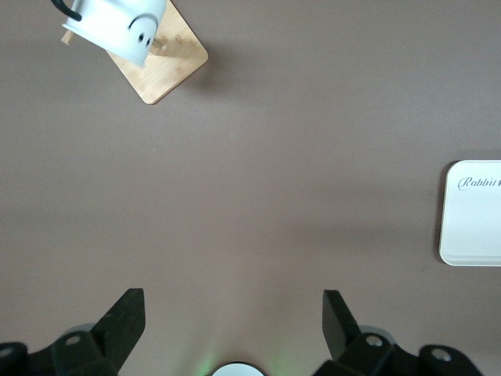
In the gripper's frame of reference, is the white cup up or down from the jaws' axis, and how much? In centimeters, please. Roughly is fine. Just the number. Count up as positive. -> +23
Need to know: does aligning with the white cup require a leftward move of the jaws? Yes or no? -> yes
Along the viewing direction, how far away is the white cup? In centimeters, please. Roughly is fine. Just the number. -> 33
